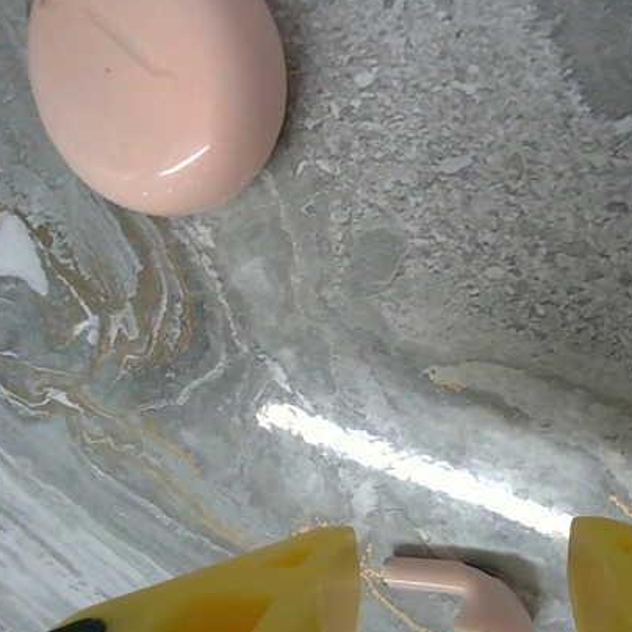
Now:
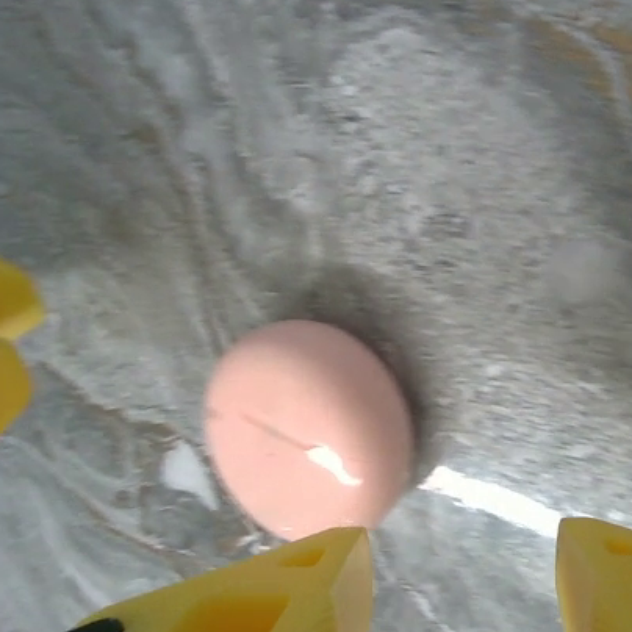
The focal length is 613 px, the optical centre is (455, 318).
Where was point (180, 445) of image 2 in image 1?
[4, 217]
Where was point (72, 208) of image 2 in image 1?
out of view
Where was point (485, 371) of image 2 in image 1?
[356, 81]
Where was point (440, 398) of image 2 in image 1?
[305, 119]
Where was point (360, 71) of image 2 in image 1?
out of view
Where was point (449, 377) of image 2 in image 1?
[316, 93]
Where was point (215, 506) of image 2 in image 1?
[45, 289]
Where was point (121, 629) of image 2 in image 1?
on the gripper
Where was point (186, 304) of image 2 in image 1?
[14, 34]
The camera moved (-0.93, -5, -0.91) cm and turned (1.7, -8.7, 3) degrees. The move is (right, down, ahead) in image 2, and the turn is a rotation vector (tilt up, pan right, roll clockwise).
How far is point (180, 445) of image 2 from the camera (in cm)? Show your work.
Match in image 1: (4, 217)
Lens distortion: too large to triangulate
Depth by eye ~ 17.0 cm
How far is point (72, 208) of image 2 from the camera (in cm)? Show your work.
Match in image 1: out of view, so can't triangulate
Depth by eye ~ 17.0 cm
